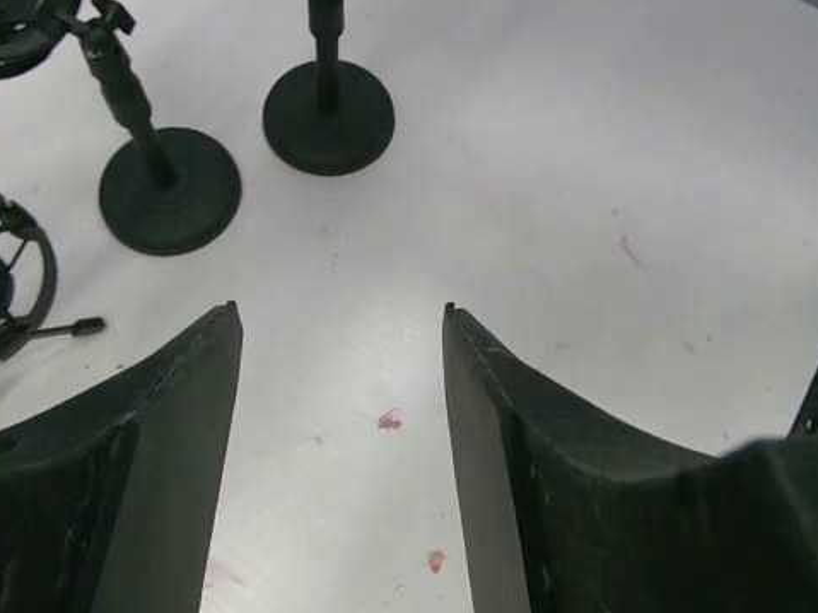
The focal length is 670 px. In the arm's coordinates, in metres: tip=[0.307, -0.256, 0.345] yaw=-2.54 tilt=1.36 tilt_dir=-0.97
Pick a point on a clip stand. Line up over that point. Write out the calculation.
Clip stand: pixel (169, 188)
Going straight down, the gripper lands at: (346, 500)
Offset right in the image ≈ -0.140 m
Offset up in the image ≈ 0.222 m
Image right, in the arm's axes = (cos(yaw), sin(yaw)) = (cos(-2.54), sin(-2.54)) = (-0.824, -0.566)
Image up, in the arm's axes = (-sin(yaw), cos(yaw)) = (0.566, -0.824)
Move = offset right * image right + offset up * image up = -0.140 * (-0.824, -0.566) + 0.222 * (0.566, -0.824) = (0.241, -0.104) m
Target = tip + move = (0.307, -0.256) + (0.241, -0.104) = (0.548, -0.360) m
Distance to move = sqrt(0.241^2 + (-0.104)^2) = 0.262 m
Already lined up (within 0.02 m)? 0.262 >= 0.02, so no
